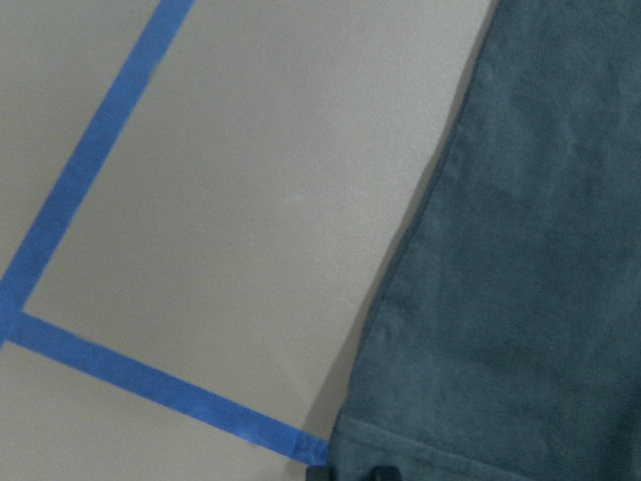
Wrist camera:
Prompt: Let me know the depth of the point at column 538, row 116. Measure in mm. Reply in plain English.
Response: About 199 millimeters from the camera.

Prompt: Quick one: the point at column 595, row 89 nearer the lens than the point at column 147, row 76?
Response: No

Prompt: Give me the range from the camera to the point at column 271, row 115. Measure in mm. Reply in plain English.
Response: Maybe 174 millimeters.

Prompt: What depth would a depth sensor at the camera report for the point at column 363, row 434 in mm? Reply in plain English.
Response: Looks like 173 millimeters.

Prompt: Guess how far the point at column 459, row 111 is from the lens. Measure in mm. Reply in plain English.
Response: It's 190 millimeters away.

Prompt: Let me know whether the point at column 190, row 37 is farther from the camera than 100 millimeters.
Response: Yes

